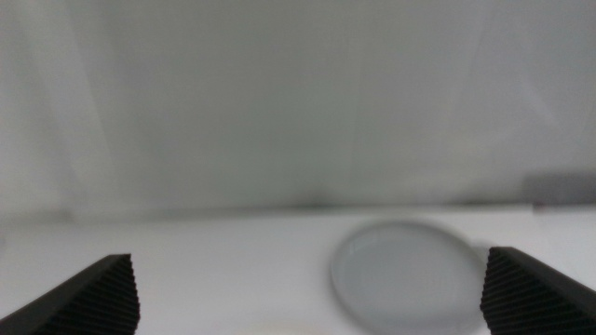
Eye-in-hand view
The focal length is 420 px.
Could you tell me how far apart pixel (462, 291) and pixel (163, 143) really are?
About 42.8 cm
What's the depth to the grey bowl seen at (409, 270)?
About 54.0 cm
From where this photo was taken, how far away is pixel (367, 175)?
About 64.1 cm
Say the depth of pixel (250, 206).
About 65.9 cm
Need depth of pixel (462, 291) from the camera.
About 50.4 cm
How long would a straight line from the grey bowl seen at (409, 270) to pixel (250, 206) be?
About 25.6 cm
